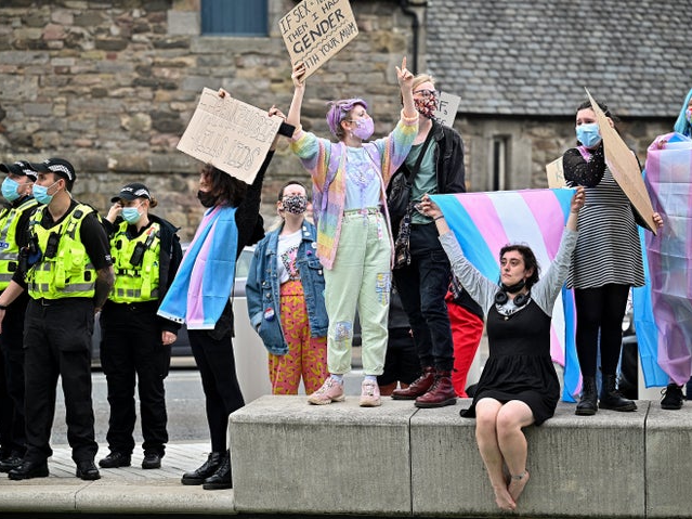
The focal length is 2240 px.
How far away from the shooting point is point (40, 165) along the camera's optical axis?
14.2 meters

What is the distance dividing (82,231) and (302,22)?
6.75 ft

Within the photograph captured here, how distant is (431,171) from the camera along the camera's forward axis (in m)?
13.3

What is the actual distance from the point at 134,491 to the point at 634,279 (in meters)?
3.05

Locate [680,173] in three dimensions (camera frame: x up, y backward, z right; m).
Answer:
(0.48, -12.65, 1.89)

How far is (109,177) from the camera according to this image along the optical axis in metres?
34.2

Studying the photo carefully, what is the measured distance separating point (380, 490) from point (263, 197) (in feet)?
75.5

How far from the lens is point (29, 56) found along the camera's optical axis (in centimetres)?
3372

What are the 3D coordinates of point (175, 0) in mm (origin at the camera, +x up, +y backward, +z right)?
(3897, -33766, -2560)

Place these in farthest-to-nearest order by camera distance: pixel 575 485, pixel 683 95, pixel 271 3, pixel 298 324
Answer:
1. pixel 683 95
2. pixel 271 3
3. pixel 298 324
4. pixel 575 485

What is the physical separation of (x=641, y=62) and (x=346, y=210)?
32.1m

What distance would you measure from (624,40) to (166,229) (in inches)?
1203

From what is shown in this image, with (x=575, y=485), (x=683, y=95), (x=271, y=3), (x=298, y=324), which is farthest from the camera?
(x=683, y=95)

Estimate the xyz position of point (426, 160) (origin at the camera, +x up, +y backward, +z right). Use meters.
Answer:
(0.58, -13.24, 0.47)

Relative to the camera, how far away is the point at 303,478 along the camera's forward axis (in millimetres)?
12291

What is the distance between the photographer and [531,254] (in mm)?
12302

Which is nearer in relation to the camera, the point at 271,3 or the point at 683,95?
the point at 271,3

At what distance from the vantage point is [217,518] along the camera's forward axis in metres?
12.5

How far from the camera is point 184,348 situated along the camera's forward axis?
2677 centimetres

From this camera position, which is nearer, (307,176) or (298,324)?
(298,324)

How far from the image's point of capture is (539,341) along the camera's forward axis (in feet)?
39.6

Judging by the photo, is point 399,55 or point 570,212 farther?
point 399,55

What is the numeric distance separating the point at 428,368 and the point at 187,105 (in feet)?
69.4
